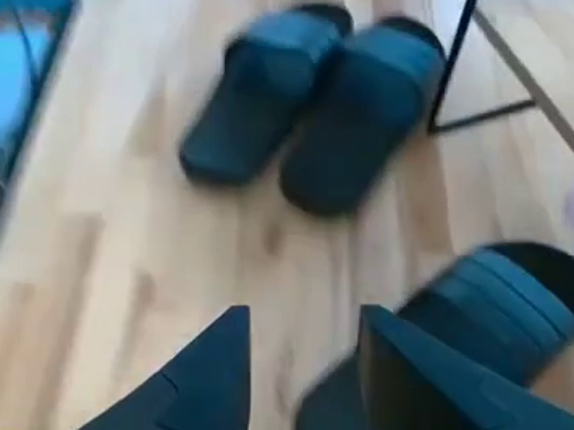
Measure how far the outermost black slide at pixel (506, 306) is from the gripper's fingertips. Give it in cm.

About 28.8 cm.

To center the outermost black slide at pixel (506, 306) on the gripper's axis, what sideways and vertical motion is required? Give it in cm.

15.3 cm to the right, 11.1 cm down.

